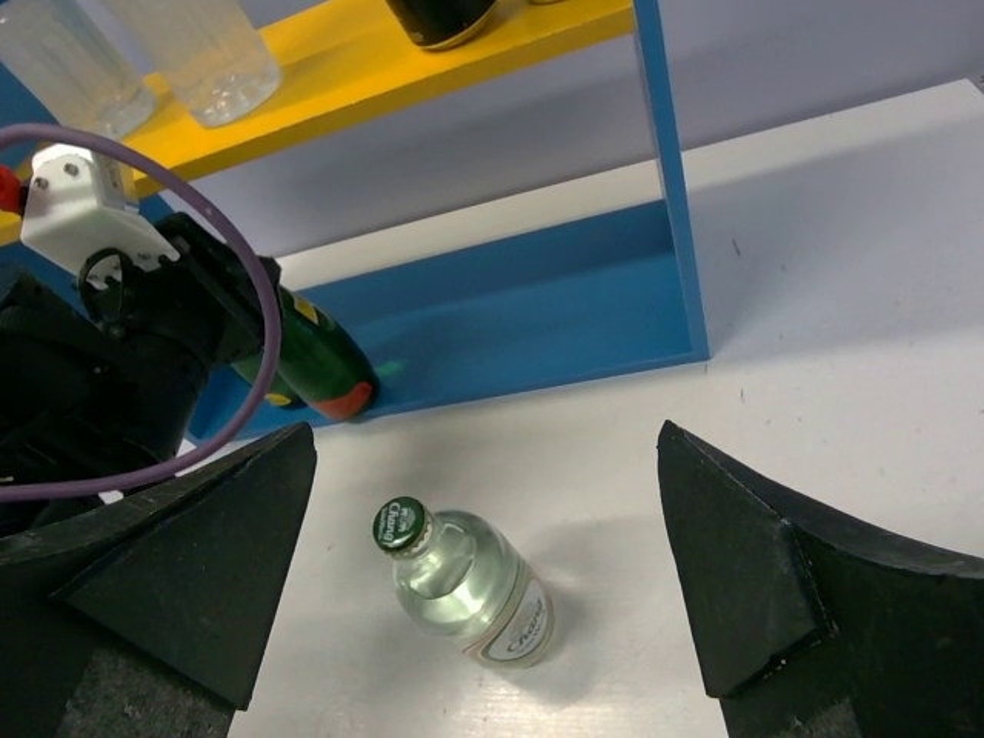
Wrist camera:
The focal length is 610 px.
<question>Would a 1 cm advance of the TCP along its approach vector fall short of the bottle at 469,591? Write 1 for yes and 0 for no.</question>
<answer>1</answer>
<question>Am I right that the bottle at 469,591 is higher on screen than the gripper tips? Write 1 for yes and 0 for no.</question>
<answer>0</answer>
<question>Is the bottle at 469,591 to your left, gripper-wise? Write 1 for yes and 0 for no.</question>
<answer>1</answer>
